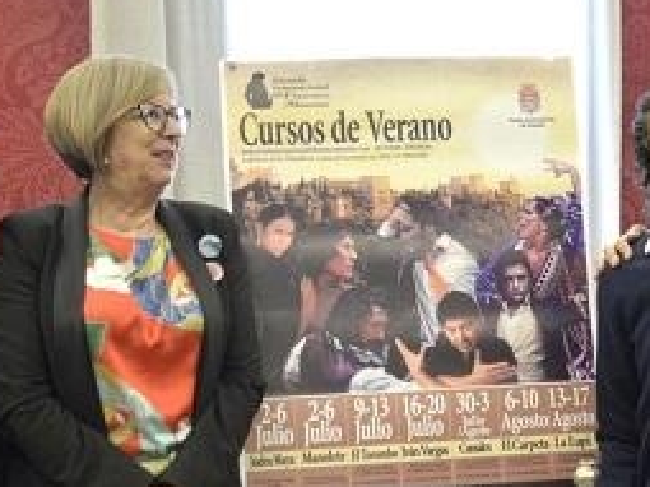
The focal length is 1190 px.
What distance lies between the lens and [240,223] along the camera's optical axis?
2.23 metres

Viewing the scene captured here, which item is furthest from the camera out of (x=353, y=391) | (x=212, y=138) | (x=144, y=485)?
(x=212, y=138)

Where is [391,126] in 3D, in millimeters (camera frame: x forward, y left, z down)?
(2288, -128, -224)

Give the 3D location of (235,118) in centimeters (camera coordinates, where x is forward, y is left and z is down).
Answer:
(228, 17, -23)

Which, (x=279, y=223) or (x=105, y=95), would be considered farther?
(x=279, y=223)

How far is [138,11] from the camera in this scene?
3540mm

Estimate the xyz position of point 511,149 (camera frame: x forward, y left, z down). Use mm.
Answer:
(2296, -362, -183)

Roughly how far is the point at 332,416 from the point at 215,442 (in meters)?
0.37

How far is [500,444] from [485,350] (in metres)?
0.18

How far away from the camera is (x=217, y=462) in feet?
6.03

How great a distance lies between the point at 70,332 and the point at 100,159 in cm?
28

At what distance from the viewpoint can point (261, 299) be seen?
221cm

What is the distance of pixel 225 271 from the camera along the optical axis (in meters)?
1.98

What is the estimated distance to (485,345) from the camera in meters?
2.21

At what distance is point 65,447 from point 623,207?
2506 millimetres

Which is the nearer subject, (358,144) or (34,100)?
(358,144)

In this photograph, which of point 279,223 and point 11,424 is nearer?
point 11,424

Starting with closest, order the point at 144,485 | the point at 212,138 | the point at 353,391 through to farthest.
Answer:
the point at 144,485 → the point at 353,391 → the point at 212,138

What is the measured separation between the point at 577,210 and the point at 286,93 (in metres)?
0.60

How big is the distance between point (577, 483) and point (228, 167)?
0.87 meters

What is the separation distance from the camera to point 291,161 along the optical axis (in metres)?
2.27

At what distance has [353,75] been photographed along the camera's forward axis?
2.32 metres

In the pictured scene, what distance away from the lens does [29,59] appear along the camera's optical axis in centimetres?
366
